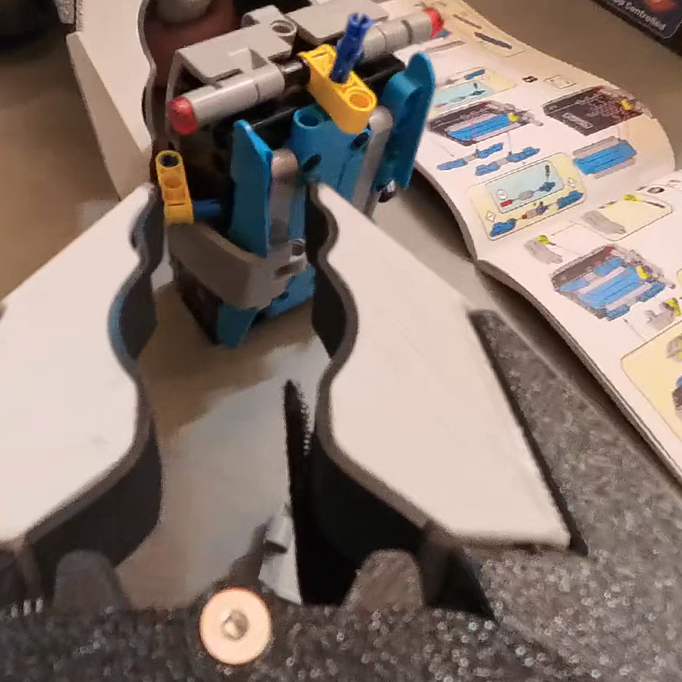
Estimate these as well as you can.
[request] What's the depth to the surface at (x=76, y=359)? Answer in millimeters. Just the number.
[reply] 81
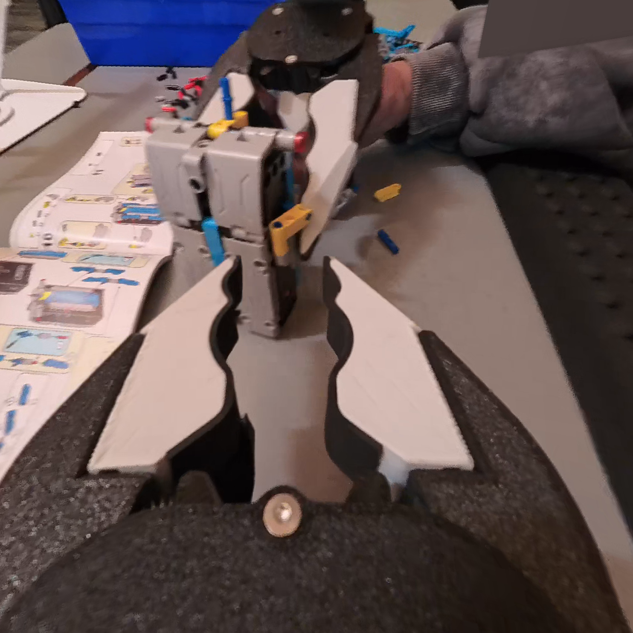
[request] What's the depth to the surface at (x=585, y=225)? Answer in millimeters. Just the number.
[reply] 260
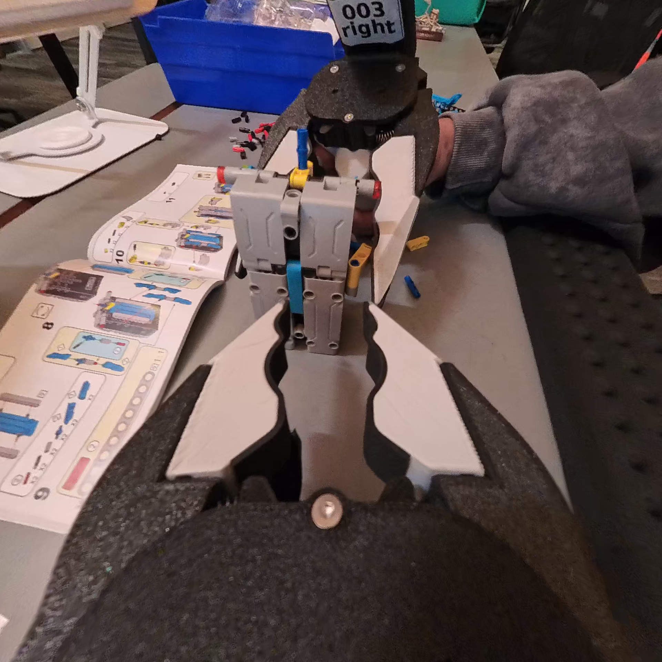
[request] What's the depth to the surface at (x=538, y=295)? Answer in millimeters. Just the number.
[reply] 231
